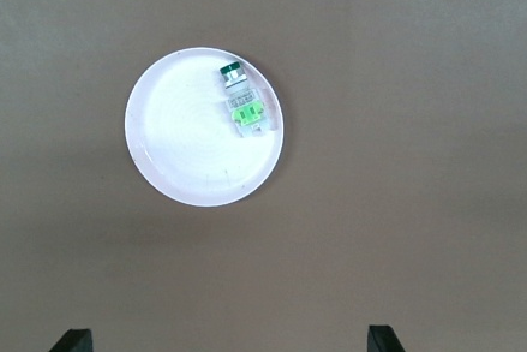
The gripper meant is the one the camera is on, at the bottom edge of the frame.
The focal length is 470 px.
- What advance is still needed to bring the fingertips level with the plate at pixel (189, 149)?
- 0.40 m
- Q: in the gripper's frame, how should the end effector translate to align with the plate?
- 0.08 m left, 0.04 m up
